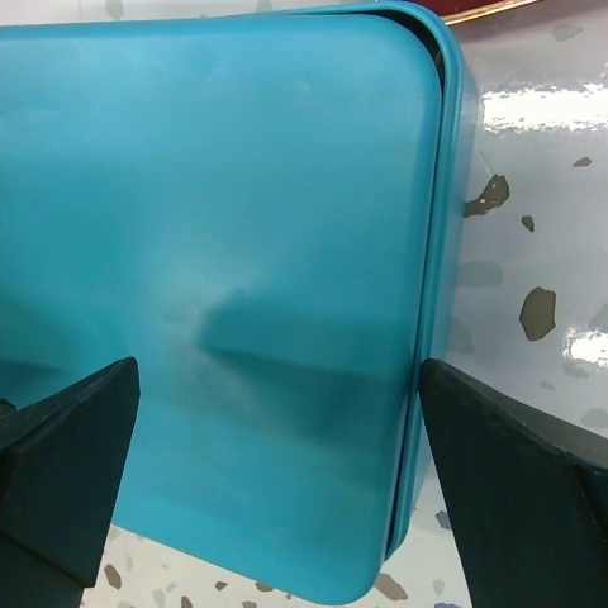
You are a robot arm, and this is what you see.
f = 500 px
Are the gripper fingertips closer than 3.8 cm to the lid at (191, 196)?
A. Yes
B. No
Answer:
B. No
